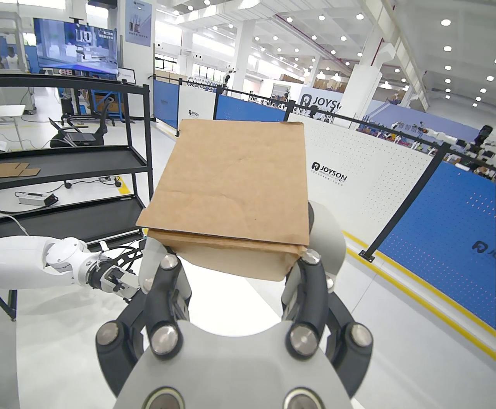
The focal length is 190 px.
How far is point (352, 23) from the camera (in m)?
3.759
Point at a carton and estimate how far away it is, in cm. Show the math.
Pixel: (232, 201)
Edge pixels: (152, 198), (307, 202)
Apparent size = √((307 − 152)² + (202 − 198)²) = 155 px
True size ≈ 7.8 cm
Distance = focal length × true size ÷ apparent size = 190 × 7.8 ÷ 155 = 9.6 cm
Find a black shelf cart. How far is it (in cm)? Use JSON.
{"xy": [78, 163], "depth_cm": 77.9}
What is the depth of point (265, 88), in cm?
549.0
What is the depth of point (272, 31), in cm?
492.4
